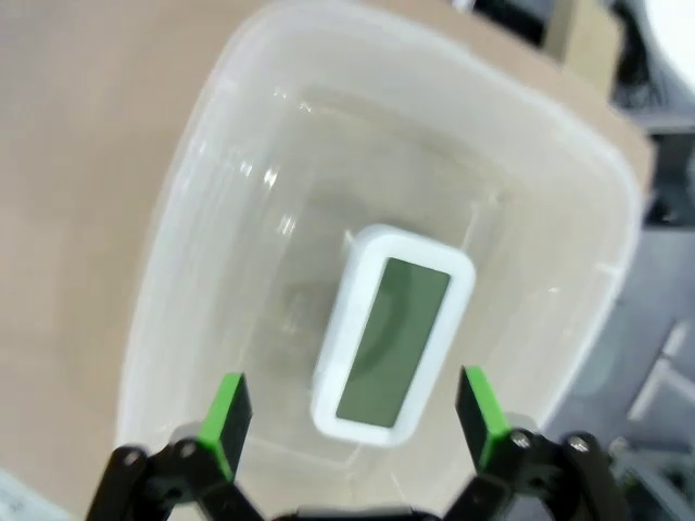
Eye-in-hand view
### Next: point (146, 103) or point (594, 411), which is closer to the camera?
Point (146, 103)

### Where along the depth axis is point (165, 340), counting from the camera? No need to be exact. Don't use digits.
Twenty-seven centimetres

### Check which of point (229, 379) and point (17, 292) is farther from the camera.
Point (17, 292)

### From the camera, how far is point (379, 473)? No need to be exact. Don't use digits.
Twenty-nine centimetres

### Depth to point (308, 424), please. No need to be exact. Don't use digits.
Twenty-nine centimetres

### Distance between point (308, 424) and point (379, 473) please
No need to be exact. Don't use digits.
Seven centimetres

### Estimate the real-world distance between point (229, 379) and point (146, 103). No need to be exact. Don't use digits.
Twenty centimetres

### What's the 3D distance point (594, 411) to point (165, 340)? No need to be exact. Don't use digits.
One hundred seventy-four centimetres

